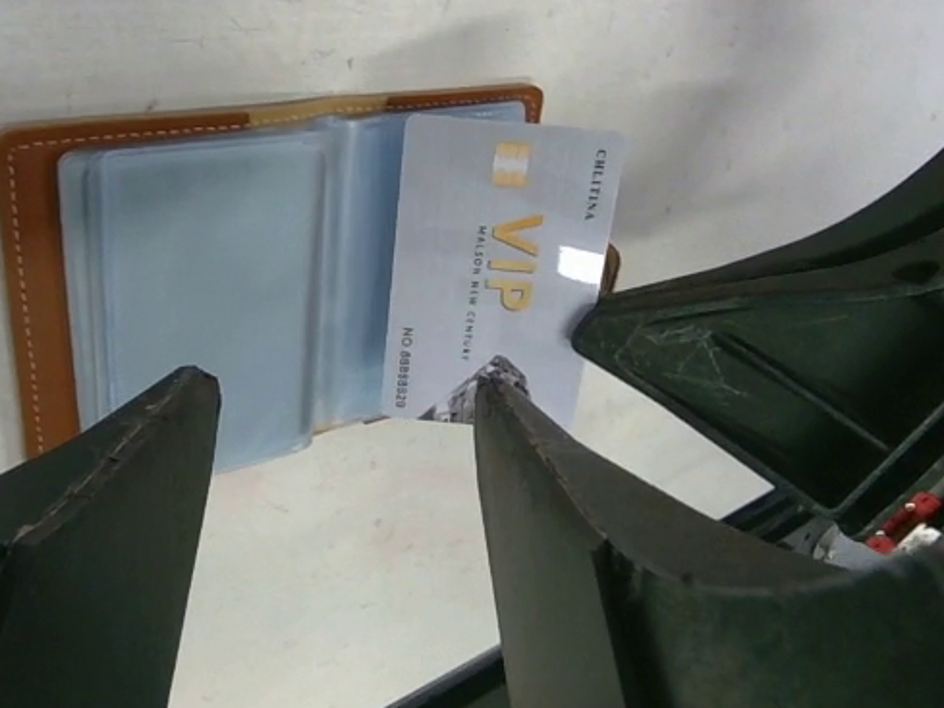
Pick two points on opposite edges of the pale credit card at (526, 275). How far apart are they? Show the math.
Physical size ≈ 5.3 cm
Edges: (395, 264), (599, 282)
Size in the image = √((599 - 395)² + (282 - 264)²) = 205 px
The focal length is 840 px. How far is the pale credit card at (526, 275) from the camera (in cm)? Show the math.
Distance from the camera = focal length × physical size / size in the image = 840 × 5.3 / 205 = 21.7 cm
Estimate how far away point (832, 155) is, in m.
0.386
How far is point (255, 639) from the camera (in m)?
0.287
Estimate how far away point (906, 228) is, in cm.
21.1
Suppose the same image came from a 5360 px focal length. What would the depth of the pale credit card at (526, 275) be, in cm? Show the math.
Distance from the camera = focal length × physical size / size in the image = 5360 × 5.3 / 205 = 138.6 cm
